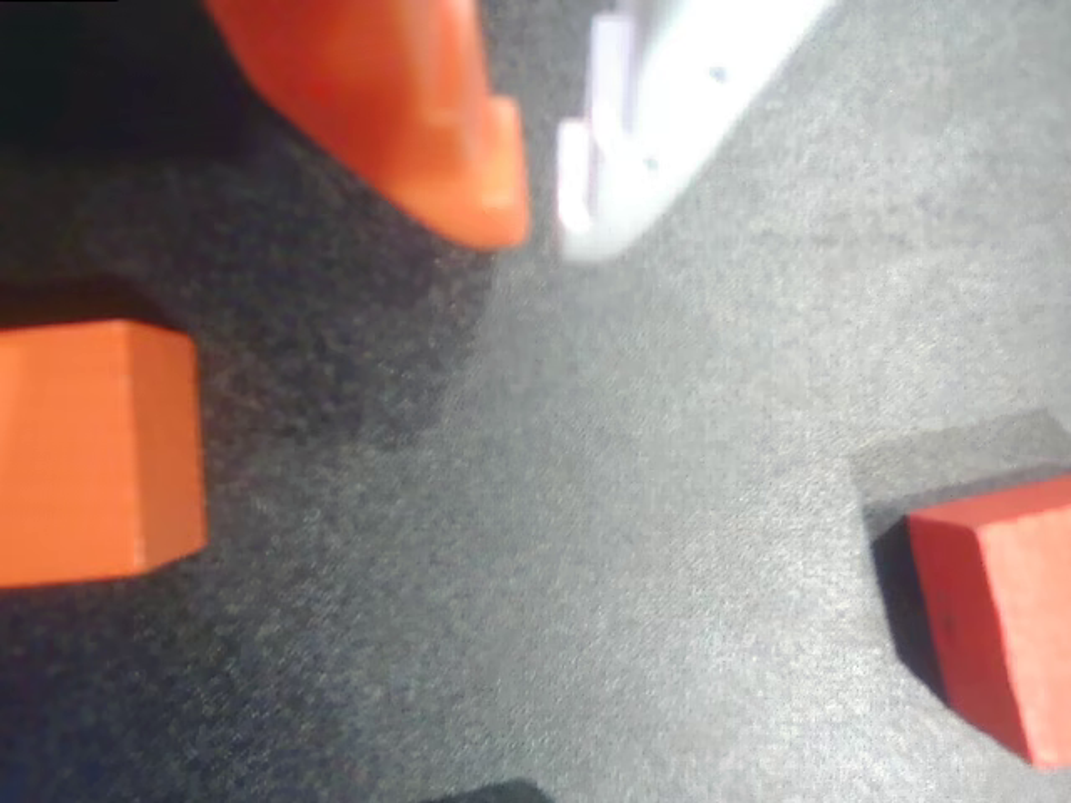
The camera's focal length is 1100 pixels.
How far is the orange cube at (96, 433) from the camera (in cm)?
12.8
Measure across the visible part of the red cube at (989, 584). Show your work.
Real size ≈ 3.2 cm
Endpoints: (989, 494), (989, 733)
Apparent size = 733 - 494 = 239 px
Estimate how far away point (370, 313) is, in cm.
15.6
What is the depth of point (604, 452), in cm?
15.5
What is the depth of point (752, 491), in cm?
15.5
